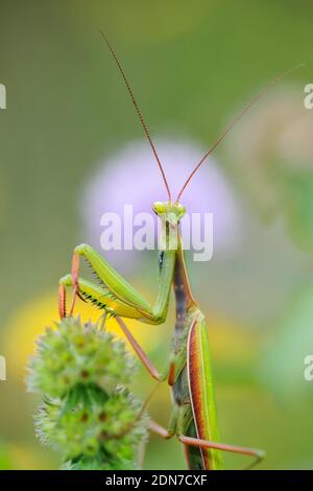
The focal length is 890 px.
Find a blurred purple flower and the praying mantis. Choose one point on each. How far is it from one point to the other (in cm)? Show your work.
Blurred purple flower: at (149, 188), depth ≈ 22.6 cm
Praying mantis: at (187, 324), depth ≈ 15.7 cm
Gap across the image ≈ 2.9 cm
Depth gap = 22.6 - 15.7 = 6.9 cm
Straight-line distance = sqrt(gap across the image^2 + depth gap^2) = sqrt(2.9^2 + 6.9^2) = 7.5 cm
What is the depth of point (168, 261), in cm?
15.9
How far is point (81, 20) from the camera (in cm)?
24.3
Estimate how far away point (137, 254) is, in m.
0.219
